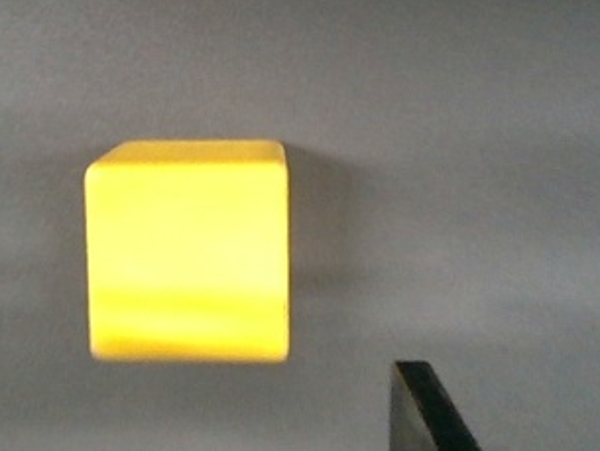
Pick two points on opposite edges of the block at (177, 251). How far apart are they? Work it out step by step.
Real size ≈ 5.0 cm
Edges: (87, 251), (288, 251)
Size in the image = 288 − 87 = 201 px
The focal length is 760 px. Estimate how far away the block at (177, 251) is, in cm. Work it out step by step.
Distance from the camera = focal length × real size ÷ size in the image = 760 × 5.0 ÷ 201 = 18.9 cm
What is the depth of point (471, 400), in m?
0.235
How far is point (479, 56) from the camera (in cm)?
22.5
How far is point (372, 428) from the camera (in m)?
0.237
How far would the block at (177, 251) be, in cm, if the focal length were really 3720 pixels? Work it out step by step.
Distance from the camera = focal length × real size ÷ size in the image = 3720 × 5.0 ÷ 201 = 92.5 cm
